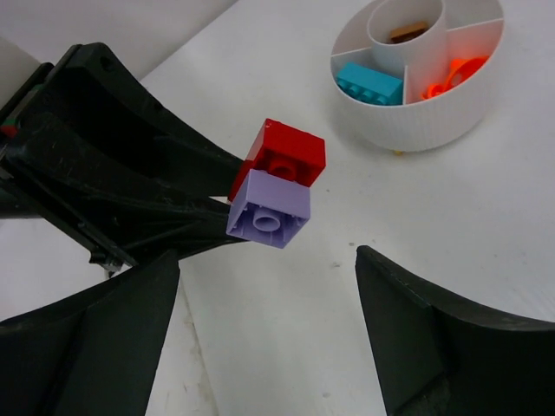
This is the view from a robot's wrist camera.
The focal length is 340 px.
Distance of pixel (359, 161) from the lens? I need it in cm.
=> 38.6 centimetres
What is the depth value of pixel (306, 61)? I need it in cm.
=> 48.6 centimetres
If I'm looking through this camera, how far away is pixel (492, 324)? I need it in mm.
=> 64 millimetres
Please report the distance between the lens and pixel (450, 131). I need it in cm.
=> 31.1 centimetres
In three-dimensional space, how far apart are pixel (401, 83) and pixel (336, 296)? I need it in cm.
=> 20.6 centimetres
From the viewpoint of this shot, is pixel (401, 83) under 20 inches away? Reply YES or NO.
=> YES
